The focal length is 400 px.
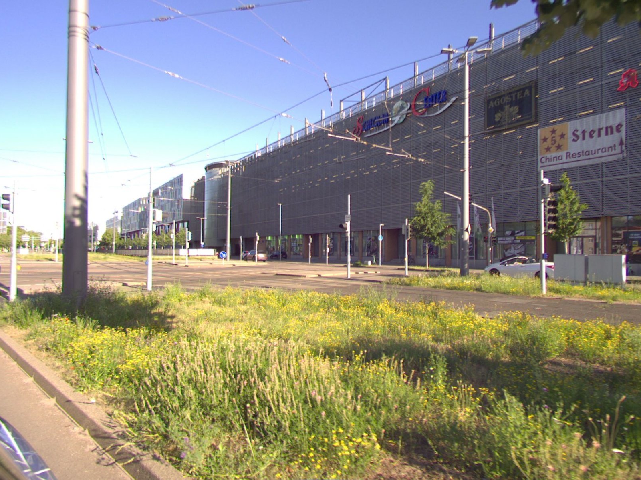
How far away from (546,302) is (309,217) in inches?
2325

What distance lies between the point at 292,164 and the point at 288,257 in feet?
57.8

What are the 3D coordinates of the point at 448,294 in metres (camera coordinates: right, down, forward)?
(4.92, 2.04, 15.36)

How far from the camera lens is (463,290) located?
15992mm

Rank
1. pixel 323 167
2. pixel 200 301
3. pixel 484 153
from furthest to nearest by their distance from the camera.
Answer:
pixel 323 167 > pixel 484 153 > pixel 200 301

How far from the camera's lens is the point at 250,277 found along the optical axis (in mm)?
25427

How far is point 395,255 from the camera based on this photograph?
5558 cm

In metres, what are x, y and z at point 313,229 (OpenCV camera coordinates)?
(-1.14, -1.74, 69.87)

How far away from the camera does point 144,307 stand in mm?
10349

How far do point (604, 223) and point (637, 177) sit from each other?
4266 millimetres

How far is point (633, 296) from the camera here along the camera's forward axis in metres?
13.1

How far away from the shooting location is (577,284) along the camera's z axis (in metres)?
16.0

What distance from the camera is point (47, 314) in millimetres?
7788

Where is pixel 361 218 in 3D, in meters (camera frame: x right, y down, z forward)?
(6.10, -3.16, 59.30)

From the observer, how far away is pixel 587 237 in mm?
35976

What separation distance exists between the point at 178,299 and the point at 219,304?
3.67 ft

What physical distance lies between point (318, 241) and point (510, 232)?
34.6 meters

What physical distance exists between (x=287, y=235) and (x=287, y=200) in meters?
6.57

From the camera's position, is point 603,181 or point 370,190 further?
point 370,190

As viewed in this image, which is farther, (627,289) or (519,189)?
(519,189)

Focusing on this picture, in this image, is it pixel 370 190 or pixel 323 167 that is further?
pixel 323 167

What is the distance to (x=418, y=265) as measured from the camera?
152ft

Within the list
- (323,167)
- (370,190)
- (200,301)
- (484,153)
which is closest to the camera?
(200,301)
